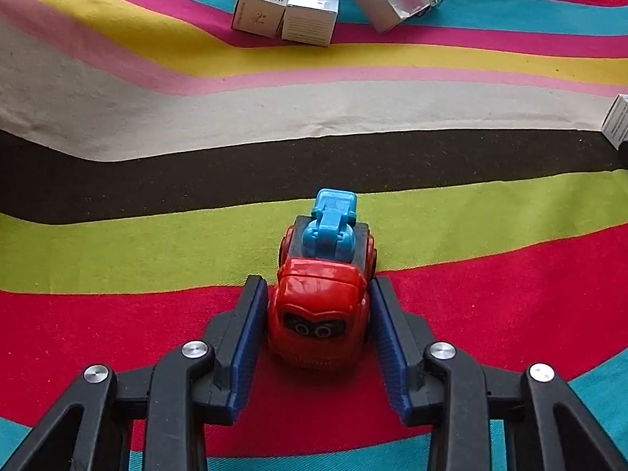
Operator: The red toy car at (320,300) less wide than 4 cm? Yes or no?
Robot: Yes
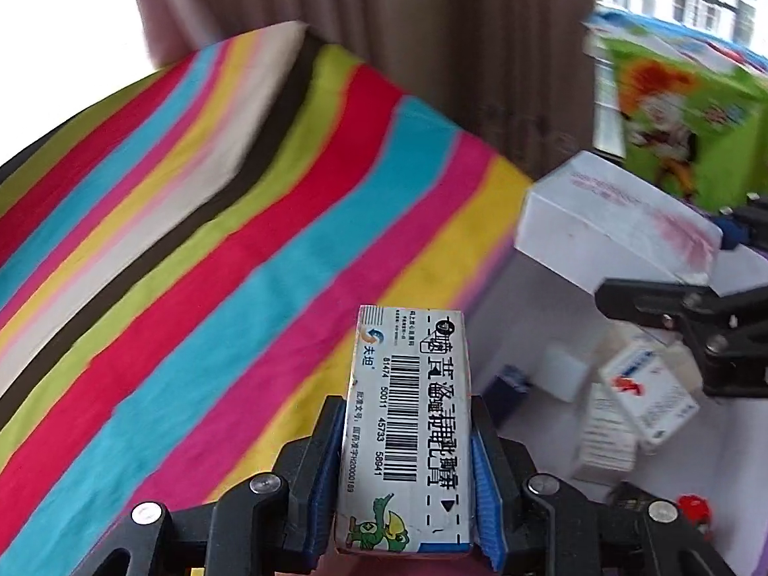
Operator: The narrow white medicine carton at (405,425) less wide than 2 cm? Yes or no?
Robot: No
